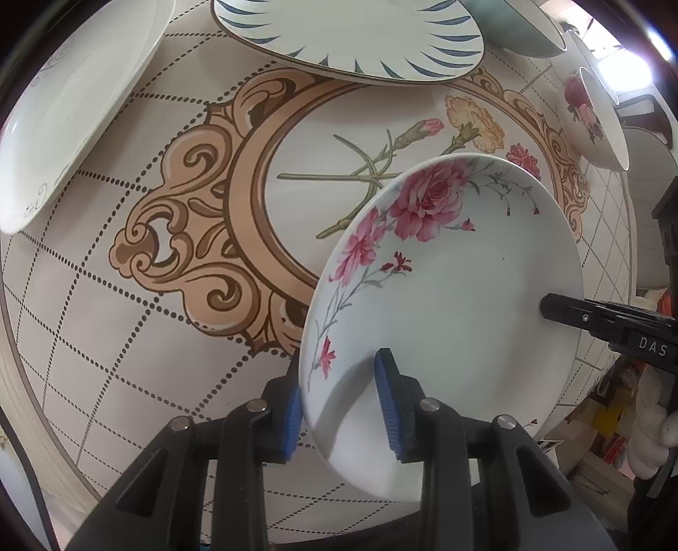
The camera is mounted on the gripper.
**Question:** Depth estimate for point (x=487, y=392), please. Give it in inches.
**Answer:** 5.9 in or so.

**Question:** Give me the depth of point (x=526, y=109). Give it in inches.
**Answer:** Around 5.6 in.

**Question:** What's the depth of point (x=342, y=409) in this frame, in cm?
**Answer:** It's about 12.4 cm away.

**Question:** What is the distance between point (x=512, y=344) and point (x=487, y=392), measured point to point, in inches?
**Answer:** 1.5 in

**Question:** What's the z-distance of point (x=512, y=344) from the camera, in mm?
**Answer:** It's 151 mm away.

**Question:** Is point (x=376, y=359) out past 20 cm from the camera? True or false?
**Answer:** False

